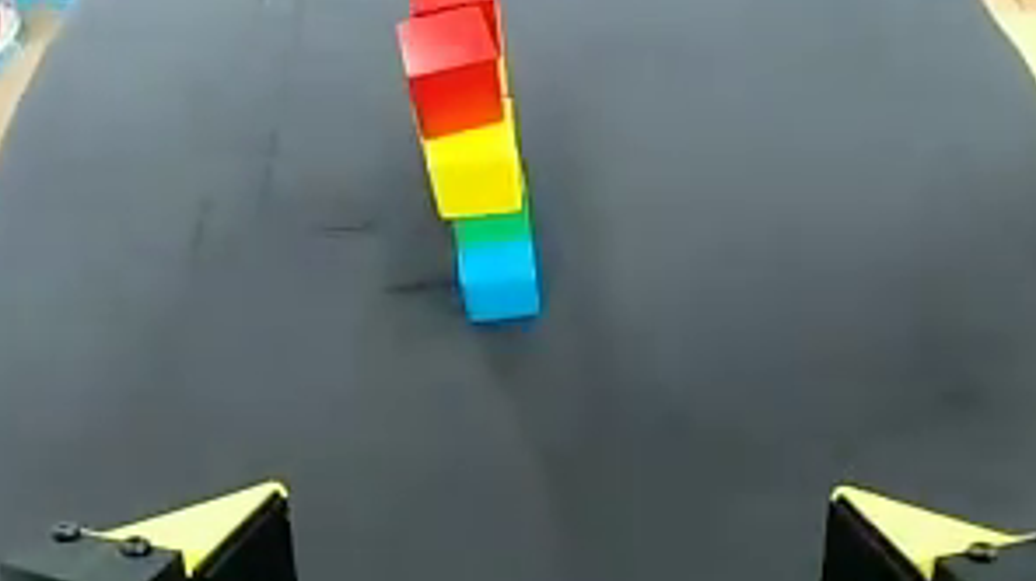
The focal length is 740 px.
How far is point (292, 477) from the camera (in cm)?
27.1
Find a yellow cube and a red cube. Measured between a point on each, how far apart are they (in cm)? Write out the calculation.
Yellow cube: pixel (470, 162), depth ≈ 24.6 cm
Red cube: pixel (446, 47), depth ≈ 23.6 cm
Gap across the image ≈ 3.8 cm
Depth gap = 24.6 - 23.6 = 1.0 cm
Total distance = √(gap across the image² + depth gap²) = √(3.8² + 1.0²) = 3.9 cm
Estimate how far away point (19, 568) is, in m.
0.058
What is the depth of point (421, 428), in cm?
28.4
